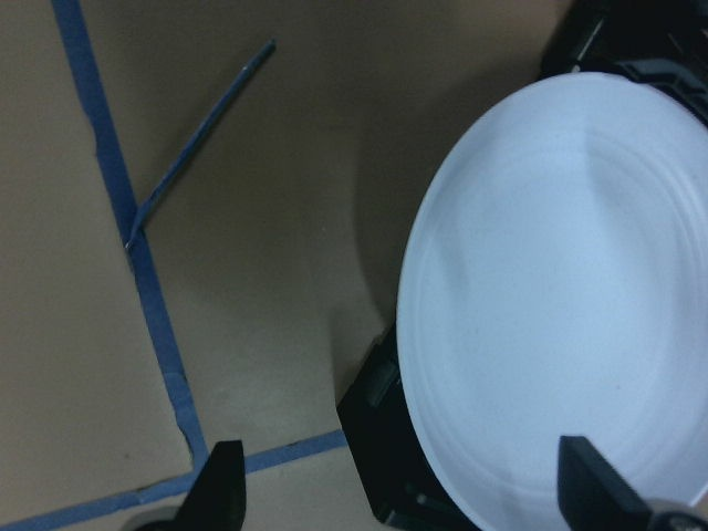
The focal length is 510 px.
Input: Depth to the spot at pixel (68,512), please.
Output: The spot at pixel (68,512) is at a depth of 0.245 m.
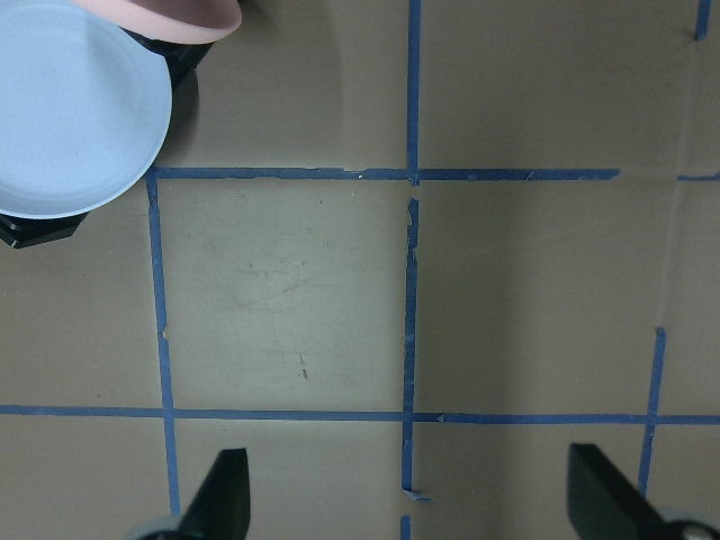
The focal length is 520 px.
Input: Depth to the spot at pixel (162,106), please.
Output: The spot at pixel (162,106) is at a depth of 0.430 m.
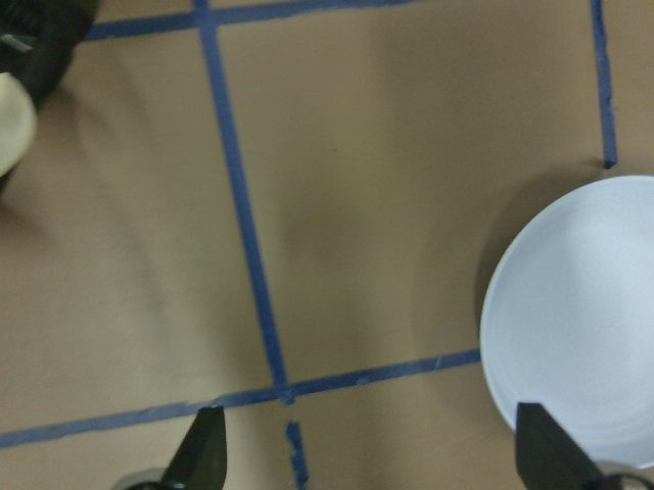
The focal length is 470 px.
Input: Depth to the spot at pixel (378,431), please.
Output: The spot at pixel (378,431) is at a depth of 0.325 m.
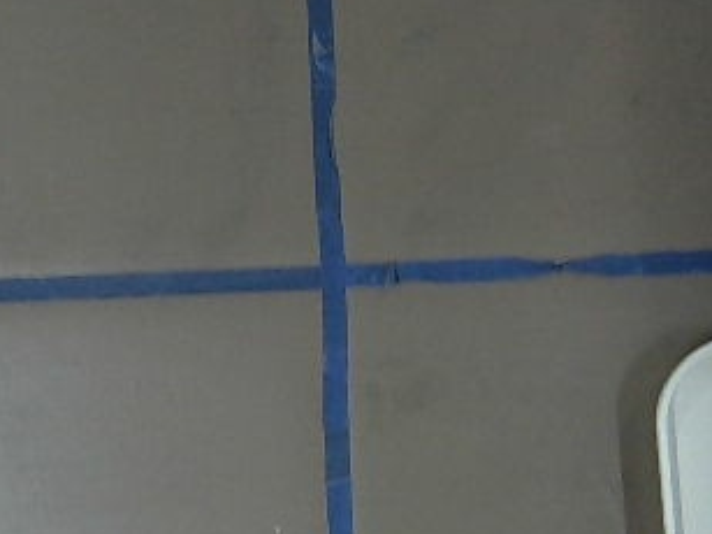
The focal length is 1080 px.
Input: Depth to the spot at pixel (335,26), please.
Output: The spot at pixel (335,26) is at a depth of 0.439 m.
